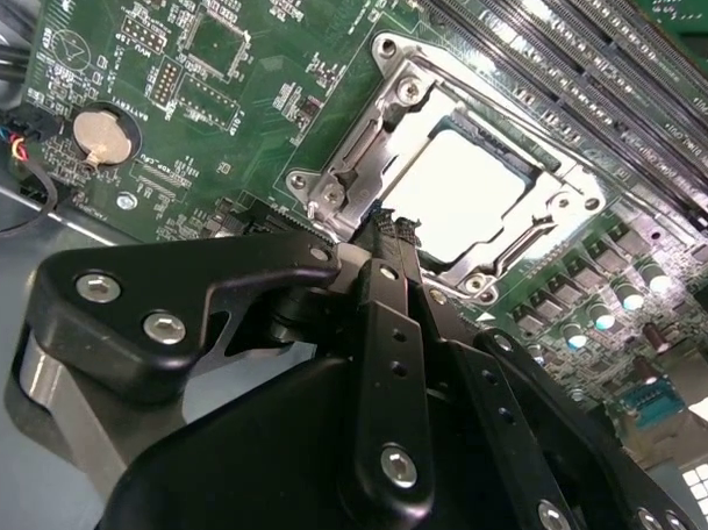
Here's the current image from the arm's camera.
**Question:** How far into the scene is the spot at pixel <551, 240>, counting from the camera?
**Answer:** 180 mm

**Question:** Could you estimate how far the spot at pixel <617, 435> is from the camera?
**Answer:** 223 mm

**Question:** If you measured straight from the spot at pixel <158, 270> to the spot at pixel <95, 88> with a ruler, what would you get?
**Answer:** 112 mm

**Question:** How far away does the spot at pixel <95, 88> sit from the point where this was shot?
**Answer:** 156 mm

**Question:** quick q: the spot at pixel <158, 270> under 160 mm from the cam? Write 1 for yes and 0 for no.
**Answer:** 1

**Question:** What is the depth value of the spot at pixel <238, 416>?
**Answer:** 67 mm

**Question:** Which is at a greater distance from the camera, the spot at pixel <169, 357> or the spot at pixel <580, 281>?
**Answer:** The spot at pixel <580, 281>

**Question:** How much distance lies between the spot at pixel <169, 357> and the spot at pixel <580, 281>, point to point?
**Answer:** 167 mm

